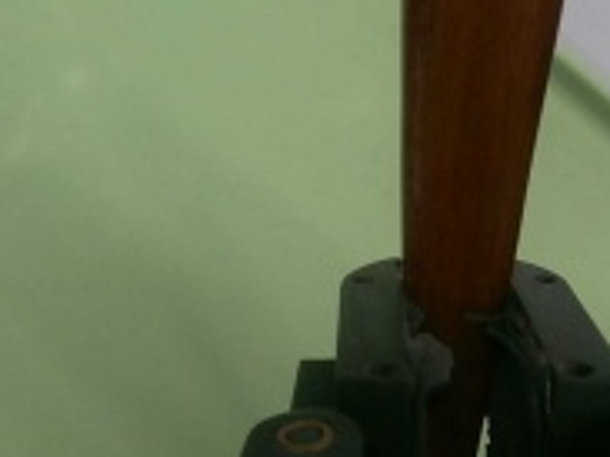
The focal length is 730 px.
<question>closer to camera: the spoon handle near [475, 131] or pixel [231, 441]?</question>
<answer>It looks like the spoon handle near [475, 131] is nearer.</answer>
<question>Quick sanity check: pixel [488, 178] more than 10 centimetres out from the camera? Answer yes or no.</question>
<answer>No</answer>
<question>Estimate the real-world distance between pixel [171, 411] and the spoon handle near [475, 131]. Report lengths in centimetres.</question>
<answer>It's about 19.0 centimetres.</answer>
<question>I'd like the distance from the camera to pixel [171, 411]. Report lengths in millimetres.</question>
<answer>241 millimetres, roughly.</answer>
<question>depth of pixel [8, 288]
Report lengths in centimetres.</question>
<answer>That's 25.8 centimetres.</answer>
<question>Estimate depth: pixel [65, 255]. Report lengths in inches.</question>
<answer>Maybe 10.1 inches.</answer>
